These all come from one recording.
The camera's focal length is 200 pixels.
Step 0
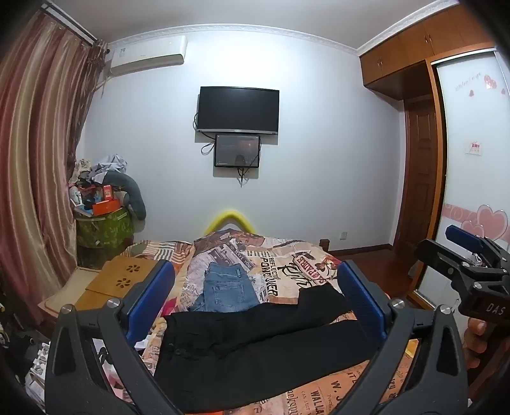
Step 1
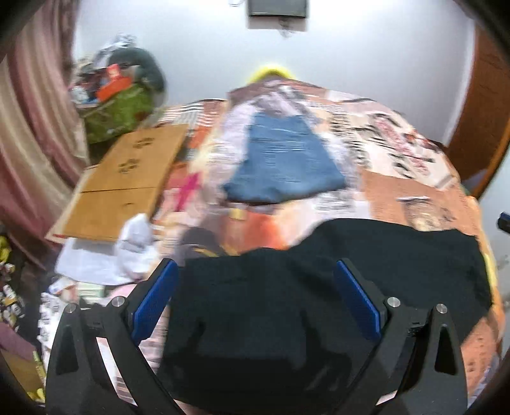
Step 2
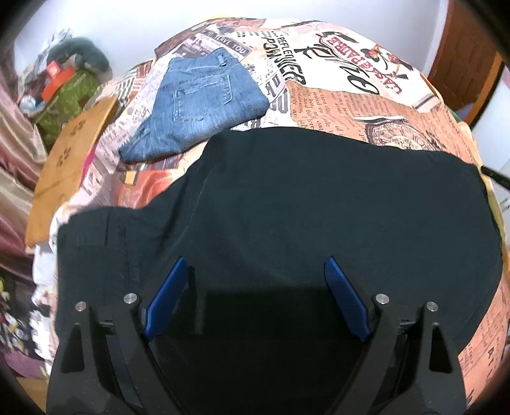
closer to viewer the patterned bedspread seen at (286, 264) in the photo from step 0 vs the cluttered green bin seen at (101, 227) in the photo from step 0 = patterned bedspread
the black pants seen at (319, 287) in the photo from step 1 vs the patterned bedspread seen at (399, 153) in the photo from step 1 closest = black pants
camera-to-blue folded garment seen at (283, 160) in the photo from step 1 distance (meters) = 0.4
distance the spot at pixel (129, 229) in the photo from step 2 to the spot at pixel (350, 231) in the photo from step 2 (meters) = 0.2
